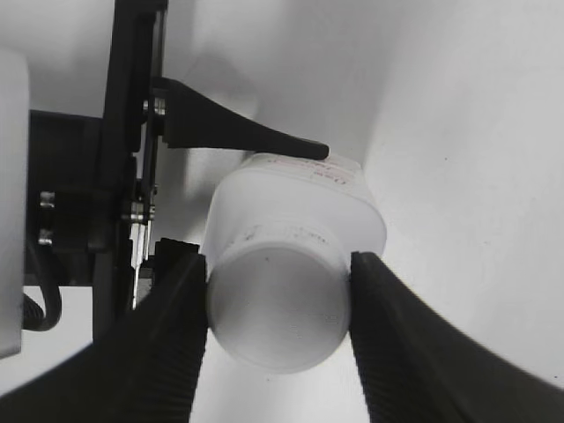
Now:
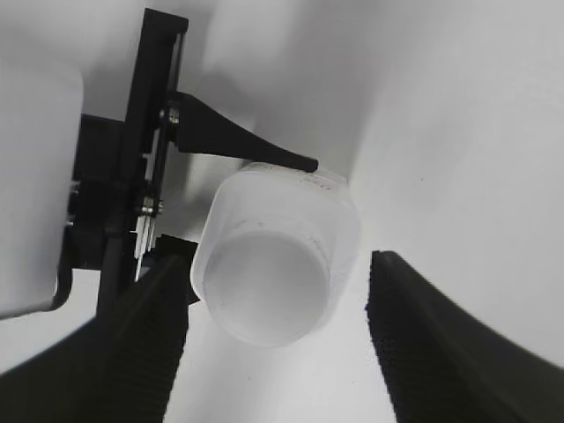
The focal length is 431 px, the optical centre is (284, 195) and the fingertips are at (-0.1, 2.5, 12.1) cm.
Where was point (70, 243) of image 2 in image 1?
[55, 260]
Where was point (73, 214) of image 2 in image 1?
[50, 231]
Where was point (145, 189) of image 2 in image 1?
[135, 192]
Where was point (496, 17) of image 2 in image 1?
out of view
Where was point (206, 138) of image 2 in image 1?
[199, 131]
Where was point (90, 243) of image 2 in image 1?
[74, 261]
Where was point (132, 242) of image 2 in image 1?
[128, 250]
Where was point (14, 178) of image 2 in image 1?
out of view
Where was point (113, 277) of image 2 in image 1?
[107, 294]
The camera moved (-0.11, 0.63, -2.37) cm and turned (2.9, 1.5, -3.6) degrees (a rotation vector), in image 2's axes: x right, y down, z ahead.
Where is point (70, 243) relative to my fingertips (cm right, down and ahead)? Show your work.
Same point in image 1: (55, 260)
Lens distortion: small
Corrected for the turn = (55, 260) rotated by (-2.9, -1.5, 3.6) degrees = (34, 268)
Parallax in x = 34 − 70 = -36 px
Pixels from centre = 34 − 284 = -250 px
Depth = (focal length × move right − pixels from centre × move ahead) ÷ parallax = (431 × (-0.11) − (-250) × (-2.37)) ÷ (-36) = (-47.41 − 592.5) ÷ (-36) = -639.91 ÷ (-36) = 17.8 cm
Right of the camera = (x − centre x) × depth ÷ focal length = (70 − 284) × 17.8 ÷ 431 = -8.8 cm
Down from the camera = (y − centre y) × depth ÷ focal length = (243 − 195) × 17.8 ÷ 431 = 2.0 cm
Offset = (right, down, depth) − fingertips = (-8.8, 2.0, 17.8) − (-0.1, 2.5, 12.1) = (-8.7, -0.5, 5.7) cm
Between the fingers? no
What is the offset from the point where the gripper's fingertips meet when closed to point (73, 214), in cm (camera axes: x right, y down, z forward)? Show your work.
Same point in image 1: (50, 231)
Lens distortion: small
Corrected for the turn = (50, 231) rotated by (-2.9, -1.5, 3.6) degrees = (31, 238)
Parallax in x = 31 − 73 = -42 px
Pixels from centre = 31 − 284 = -253 px
Depth = (focal length × move right − pixels from centre × move ahead) ÷ parallax = (431 × (-0.11) − (-253) × (-2.37)) ÷ (-42) = (-47.41 − 599.61) ÷ (-42) = -647.02 ÷ (-42) = 15.4 cm
Right of the camera = (x − centre x) × depth ÷ focal length = (73 − 284) × 15.4 ÷ 431 = -7.5 cm
Down from the camera = (y − centre y) × depth ÷ focal length = (214 − 195) × 15.4 ÷ 431 = 0.7 cm
Offset = (right, down, depth) − fingertips = (-7.5, 0.7, 15.4) − (-0.1, 2.5, 12.1) = (-7.4, -1.8, 3.3) cm
Between the fingers? no
